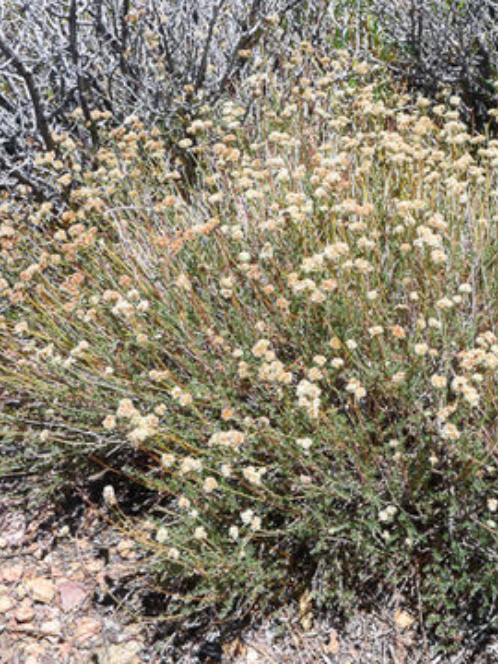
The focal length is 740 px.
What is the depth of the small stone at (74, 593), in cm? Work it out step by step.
Endpoints: (73, 580), (73, 610)
Real size: about 10.5 cm
Apparent size = 610 - 580 = 30 px
Distance from the camera = focal length * real size / apparent size = 740 * 10.5 / 30 = 259.0 cm
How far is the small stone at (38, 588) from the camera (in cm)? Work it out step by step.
Endpoints: (24, 587), (56, 587)
Real size: about 11.1 cm
Apparent size = 56 - 24 = 32 px
Distance from the camera = focal length * real size / apparent size = 740 * 11.1 / 32 = 256.7 cm
